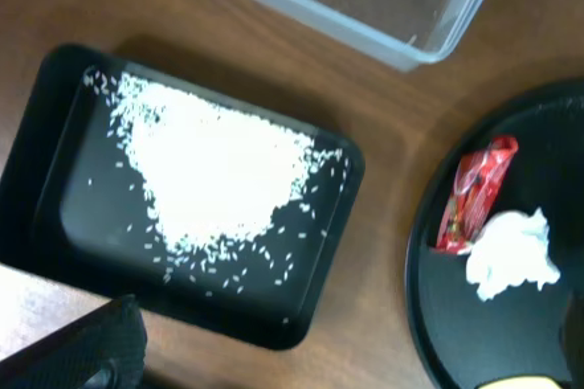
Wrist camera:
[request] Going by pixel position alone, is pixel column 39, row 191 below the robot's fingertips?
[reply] No.
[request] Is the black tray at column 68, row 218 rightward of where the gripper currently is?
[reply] No.
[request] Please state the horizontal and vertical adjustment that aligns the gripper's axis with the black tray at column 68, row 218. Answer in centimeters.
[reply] Go 25.1 cm left and 13.4 cm down.
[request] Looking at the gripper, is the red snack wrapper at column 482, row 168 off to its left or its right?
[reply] Confirmed: right.
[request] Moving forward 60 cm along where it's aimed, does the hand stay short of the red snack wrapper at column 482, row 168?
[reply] No.
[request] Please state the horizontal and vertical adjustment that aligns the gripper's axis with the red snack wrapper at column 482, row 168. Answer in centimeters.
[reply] Move 10.6 cm right and 9.0 cm down.
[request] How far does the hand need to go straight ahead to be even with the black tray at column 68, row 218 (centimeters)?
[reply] 24.2 cm in the pointing direction.
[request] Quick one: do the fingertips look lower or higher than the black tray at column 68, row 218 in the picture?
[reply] In the picture, the fingertips appear lower than the black tray at column 68, row 218.
